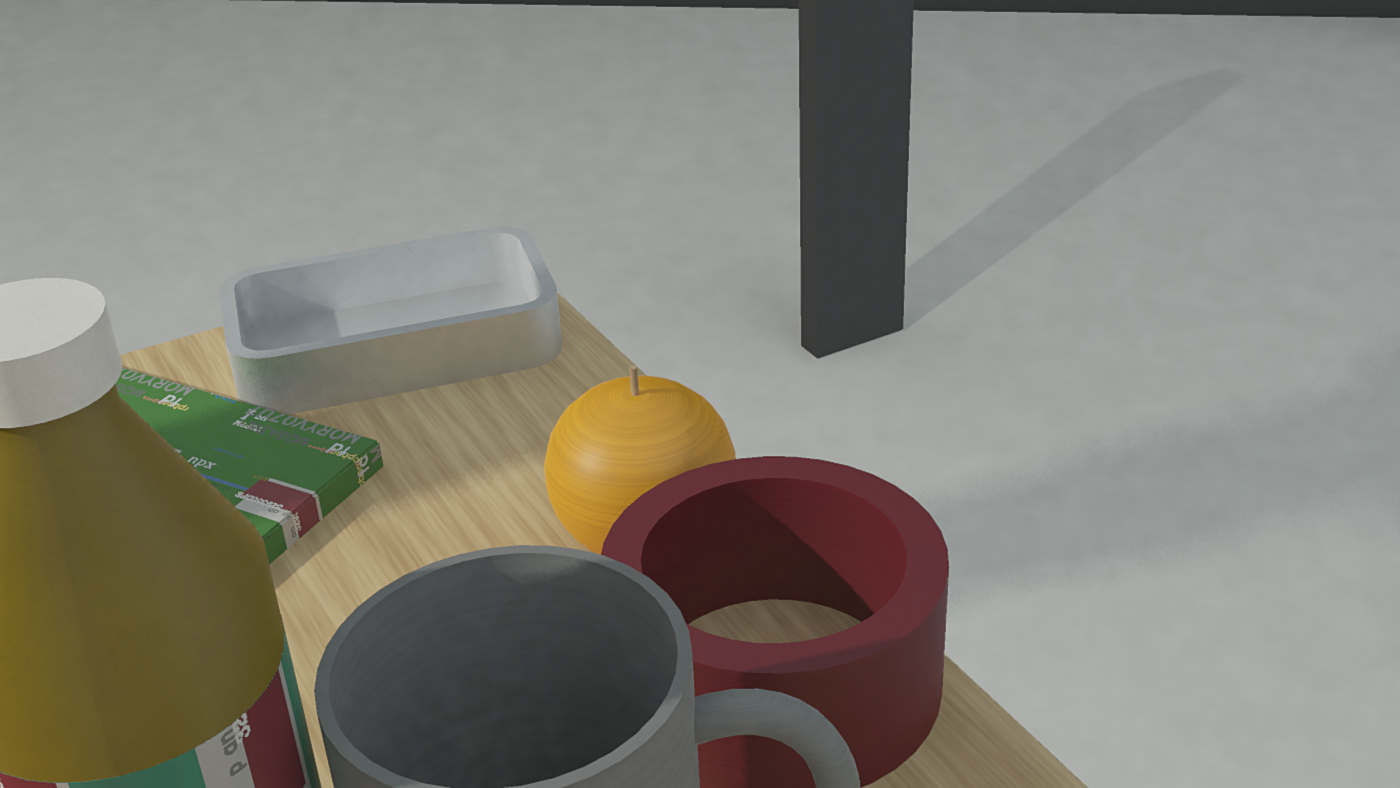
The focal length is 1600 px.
Q1. Say the depth of the tray at (387,302). Answer in inches.
A1. Approx. 27.1 inches

Q2. Of the two, the spot at (638,648) and the spot at (86,498), which one is farther back?
A2. The spot at (638,648)

Q3. Tell me the distance between the tray at (387,302) and the spot at (195,317). Answer in inches.
A3. Approx. 69.9 inches

Q4. how far the spot at (122,783) from the spot at (638,648)
Answer in inches.
A4. Approx. 4.8 inches

